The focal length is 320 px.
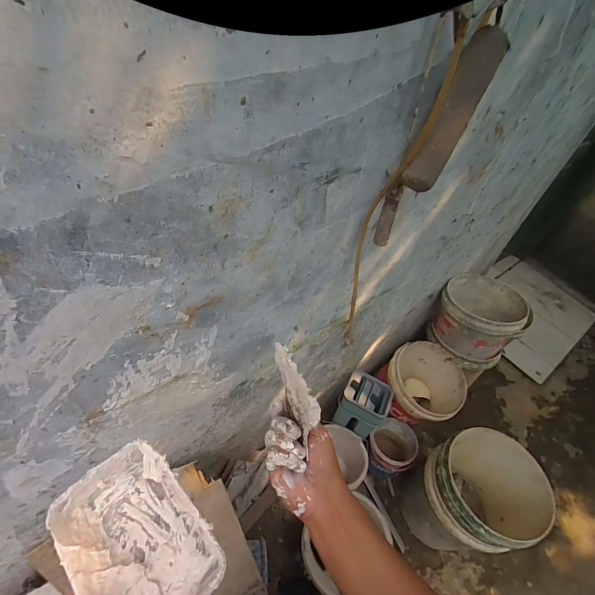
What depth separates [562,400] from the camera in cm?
185.7

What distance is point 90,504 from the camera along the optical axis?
1.175ft

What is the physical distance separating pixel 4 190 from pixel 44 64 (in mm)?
106

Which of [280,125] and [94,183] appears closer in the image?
[94,183]

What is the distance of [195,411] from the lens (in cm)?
74.0

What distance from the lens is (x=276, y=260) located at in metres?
0.556

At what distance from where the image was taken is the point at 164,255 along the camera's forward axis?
0.407 metres

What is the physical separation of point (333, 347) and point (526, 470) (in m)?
0.752

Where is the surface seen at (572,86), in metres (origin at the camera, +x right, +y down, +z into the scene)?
(0.774, -0.595, 0.892)

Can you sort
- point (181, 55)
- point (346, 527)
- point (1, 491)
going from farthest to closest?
point (1, 491) > point (346, 527) > point (181, 55)

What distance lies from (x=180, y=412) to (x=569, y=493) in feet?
6.134

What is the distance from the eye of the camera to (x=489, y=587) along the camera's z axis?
1.225 m

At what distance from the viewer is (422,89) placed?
481mm

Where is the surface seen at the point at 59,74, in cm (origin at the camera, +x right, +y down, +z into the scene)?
(-18.2, -17.0, 24.1)

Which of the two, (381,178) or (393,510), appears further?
(393,510)

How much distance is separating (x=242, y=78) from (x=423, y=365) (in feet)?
4.923

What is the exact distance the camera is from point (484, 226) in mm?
1237

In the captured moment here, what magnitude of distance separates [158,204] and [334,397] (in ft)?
3.888

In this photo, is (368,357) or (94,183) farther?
(368,357)

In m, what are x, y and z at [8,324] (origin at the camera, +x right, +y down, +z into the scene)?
(-0.310, 0.029, 0.340)

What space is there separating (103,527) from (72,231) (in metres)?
0.318

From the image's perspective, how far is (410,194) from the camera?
28.42 inches

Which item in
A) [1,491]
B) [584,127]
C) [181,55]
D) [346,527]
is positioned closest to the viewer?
[181,55]
